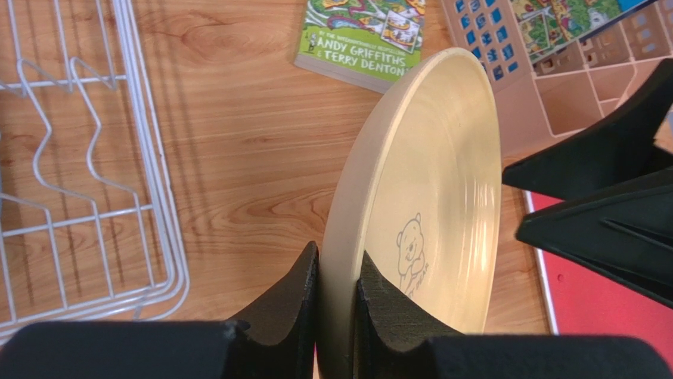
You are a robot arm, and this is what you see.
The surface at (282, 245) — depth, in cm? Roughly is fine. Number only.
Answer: 36
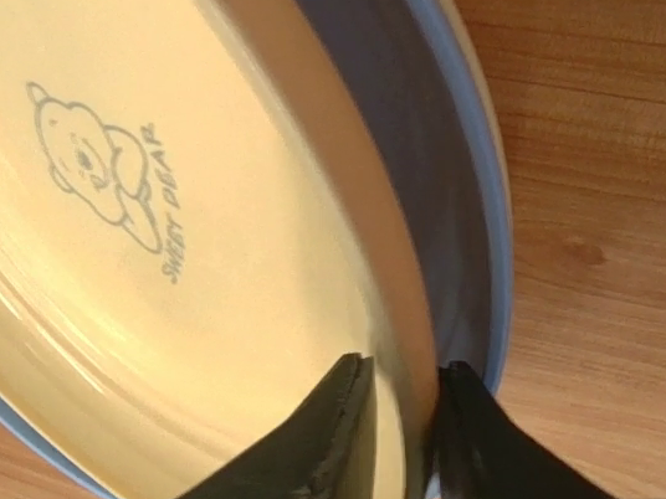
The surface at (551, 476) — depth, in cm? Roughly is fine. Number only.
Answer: 9
